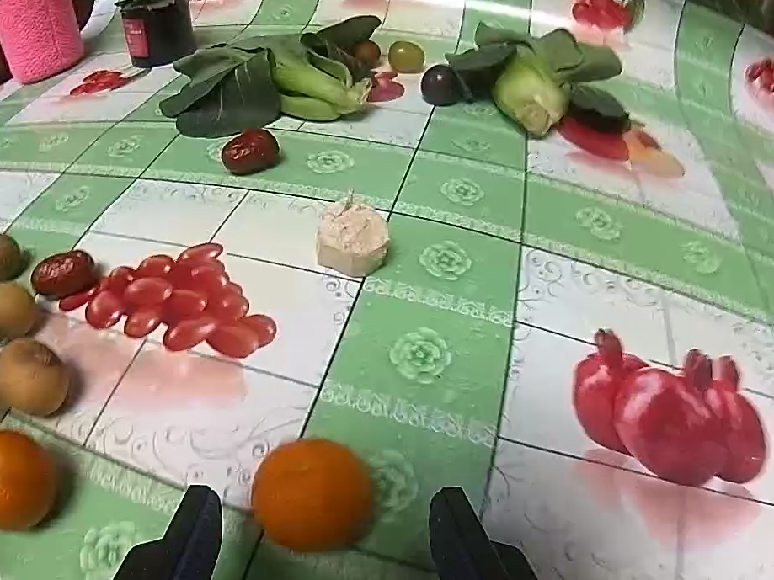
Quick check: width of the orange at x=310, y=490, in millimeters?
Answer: Approx. 30 millimeters
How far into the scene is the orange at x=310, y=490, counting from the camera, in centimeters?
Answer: Approx. 12.2 centimeters
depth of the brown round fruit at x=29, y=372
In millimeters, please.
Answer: Approx. 148 millimeters
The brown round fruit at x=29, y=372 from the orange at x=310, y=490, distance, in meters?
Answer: Approx. 0.099 meters
